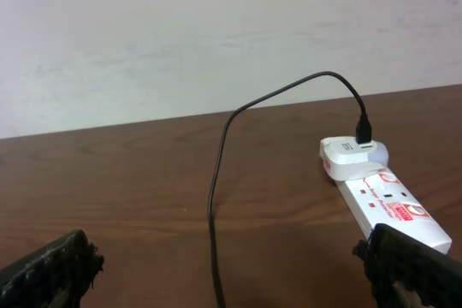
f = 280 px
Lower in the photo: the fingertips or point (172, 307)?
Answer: Point (172, 307).
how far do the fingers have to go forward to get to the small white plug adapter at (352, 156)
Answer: Approximately 21.6 centimeters.
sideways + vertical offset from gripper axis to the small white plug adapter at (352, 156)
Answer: 14.7 centimeters to the right, 6.4 centimeters down.
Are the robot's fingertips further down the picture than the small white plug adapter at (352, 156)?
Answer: Yes.
